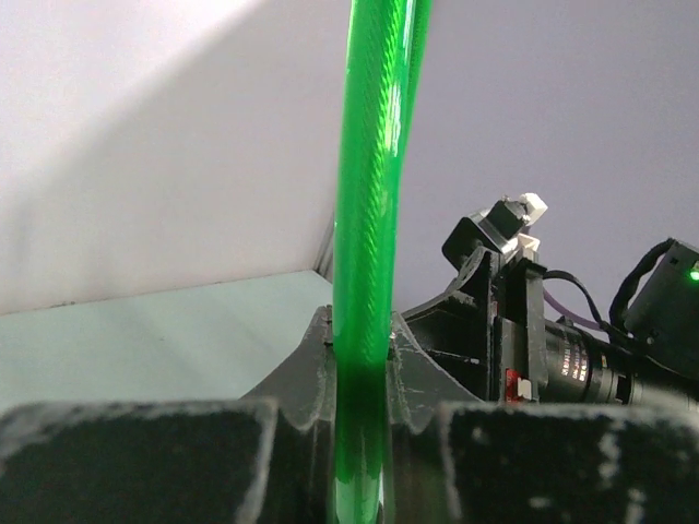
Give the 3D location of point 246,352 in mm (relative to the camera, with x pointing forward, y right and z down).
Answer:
(741, -160, 141)

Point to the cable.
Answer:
(369, 218)

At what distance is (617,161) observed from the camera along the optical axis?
745mm

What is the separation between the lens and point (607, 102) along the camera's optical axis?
74.6cm

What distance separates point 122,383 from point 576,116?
0.80 metres

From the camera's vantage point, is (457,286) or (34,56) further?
(34,56)

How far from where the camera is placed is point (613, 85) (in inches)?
29.05

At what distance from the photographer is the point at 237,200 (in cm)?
85.2

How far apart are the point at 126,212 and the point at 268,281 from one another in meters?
0.33

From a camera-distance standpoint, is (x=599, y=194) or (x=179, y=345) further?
(x=599, y=194)

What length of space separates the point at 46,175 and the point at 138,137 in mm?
124

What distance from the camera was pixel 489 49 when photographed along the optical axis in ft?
2.82

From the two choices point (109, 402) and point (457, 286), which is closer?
point (457, 286)

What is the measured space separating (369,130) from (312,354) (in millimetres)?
49

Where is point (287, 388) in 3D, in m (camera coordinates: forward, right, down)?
(0.086, -0.011, 0.023)

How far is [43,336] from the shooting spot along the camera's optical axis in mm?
623

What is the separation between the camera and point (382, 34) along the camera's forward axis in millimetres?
88

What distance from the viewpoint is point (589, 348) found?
0.24 metres
